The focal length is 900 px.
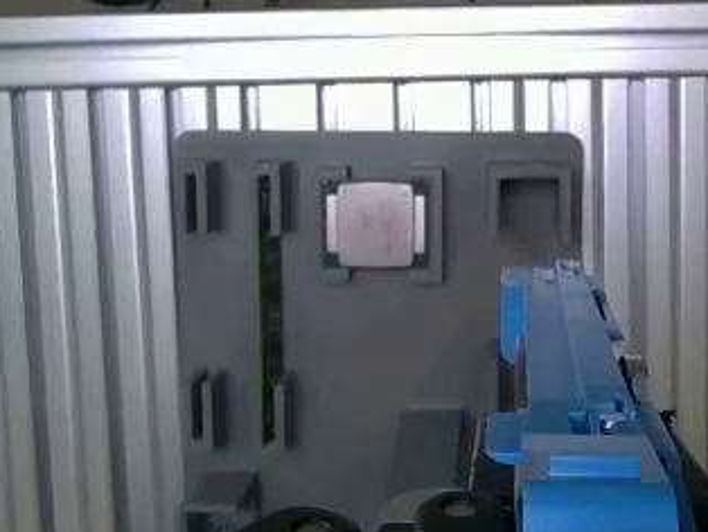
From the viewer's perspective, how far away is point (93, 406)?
0.50 metres

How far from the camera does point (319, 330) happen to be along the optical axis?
0.47 metres

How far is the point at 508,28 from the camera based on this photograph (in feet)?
1.43

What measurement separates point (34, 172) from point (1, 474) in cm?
16.0

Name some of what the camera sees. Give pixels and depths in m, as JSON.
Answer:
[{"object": "disk", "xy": [571, 361], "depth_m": 0.161}, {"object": "grey fixture plate", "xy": [373, 291], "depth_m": 0.459}]

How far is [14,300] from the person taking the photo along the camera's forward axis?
0.49 meters

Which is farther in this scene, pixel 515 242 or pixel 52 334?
pixel 52 334

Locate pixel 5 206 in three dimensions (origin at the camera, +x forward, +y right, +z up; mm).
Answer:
(485, -175, 32)

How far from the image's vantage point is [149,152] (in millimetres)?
470

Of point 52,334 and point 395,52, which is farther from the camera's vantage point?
point 52,334

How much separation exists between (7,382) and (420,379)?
0.702 feet

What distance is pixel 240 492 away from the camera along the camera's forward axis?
469 millimetres

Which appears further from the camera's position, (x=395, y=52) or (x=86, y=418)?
(x=86, y=418)

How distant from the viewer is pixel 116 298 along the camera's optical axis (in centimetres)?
48.6

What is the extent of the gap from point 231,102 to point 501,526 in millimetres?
379

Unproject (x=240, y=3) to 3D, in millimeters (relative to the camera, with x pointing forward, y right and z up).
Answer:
(1255, -158, 367)

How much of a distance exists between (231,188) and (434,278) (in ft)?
0.36

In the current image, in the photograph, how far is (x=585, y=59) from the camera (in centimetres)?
43.3
